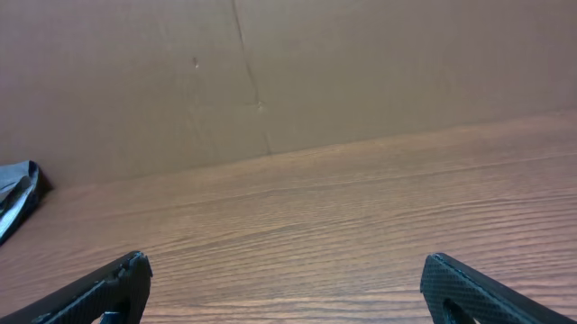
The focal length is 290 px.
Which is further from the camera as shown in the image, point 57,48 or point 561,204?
point 57,48

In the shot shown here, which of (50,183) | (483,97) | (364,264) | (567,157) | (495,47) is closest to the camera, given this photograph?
(364,264)

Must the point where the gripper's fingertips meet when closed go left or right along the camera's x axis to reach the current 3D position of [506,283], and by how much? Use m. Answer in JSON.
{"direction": "right", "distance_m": 0.204}

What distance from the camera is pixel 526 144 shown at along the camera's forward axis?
46.9 cm

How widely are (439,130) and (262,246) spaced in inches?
16.96

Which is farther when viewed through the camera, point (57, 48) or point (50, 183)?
point (50, 183)

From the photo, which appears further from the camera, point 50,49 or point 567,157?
point 50,49

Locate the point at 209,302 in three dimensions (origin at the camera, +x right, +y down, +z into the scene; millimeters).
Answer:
(-84, 157, 321)

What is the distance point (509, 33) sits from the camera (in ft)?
1.660

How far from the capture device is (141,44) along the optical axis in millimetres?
556

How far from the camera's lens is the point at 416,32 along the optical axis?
20.32 inches

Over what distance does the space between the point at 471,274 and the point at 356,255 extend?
0.278 metres

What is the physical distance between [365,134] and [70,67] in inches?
24.22

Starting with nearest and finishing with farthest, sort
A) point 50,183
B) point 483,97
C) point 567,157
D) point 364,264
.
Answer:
point 364,264, point 567,157, point 483,97, point 50,183

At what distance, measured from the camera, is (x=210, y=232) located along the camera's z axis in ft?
1.435

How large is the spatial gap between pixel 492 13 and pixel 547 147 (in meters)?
0.240

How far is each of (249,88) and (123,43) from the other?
255mm

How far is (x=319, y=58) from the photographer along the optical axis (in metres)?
0.548

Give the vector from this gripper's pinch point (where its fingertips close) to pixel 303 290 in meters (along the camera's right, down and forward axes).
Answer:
(0.019, 0.103, 0.215)

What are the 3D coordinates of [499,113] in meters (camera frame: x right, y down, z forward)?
(0.419, -0.092, 0.568)

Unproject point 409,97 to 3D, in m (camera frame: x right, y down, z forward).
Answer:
(0.241, -0.123, 0.567)

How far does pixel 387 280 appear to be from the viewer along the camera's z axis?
0.298 m

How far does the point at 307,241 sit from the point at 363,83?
13.26 inches

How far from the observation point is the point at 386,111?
58.2cm

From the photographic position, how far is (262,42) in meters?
0.542

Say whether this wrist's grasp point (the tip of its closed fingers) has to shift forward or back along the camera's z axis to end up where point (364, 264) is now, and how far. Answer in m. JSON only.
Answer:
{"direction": "forward", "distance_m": 0.228}

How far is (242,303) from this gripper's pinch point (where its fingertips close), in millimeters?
250
